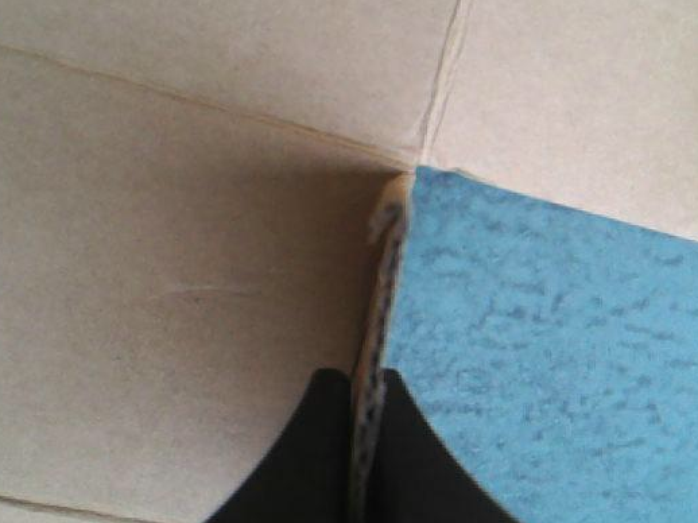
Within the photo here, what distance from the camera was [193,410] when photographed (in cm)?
17.8

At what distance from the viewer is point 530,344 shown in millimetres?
192

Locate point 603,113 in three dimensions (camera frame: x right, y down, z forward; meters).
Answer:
(0.067, -0.039, 0.176)

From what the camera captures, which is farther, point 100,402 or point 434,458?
point 100,402

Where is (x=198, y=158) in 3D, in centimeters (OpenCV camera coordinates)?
(-3.6, -2.5, 15.9)

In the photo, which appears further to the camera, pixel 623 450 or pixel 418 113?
pixel 623 450

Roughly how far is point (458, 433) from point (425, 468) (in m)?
0.12

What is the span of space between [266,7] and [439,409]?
0.386ft

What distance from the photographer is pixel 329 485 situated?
8.3 centimetres

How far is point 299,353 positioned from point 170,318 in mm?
35

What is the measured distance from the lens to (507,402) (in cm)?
19.7

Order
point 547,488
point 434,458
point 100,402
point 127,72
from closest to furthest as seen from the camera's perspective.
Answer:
point 434,458 < point 127,72 < point 100,402 < point 547,488

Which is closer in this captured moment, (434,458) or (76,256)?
(434,458)

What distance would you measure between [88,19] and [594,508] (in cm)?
20.1

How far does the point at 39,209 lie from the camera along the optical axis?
15.5 centimetres

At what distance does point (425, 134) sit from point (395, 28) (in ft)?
0.09

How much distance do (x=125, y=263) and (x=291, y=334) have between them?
0.150 feet

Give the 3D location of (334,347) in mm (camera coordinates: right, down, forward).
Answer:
(-4, 23, 181)

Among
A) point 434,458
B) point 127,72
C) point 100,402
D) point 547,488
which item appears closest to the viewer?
point 434,458

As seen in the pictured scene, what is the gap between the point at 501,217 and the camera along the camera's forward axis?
17.9cm

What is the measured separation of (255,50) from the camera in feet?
0.51

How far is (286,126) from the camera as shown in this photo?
0.529ft

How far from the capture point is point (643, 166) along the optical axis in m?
0.18
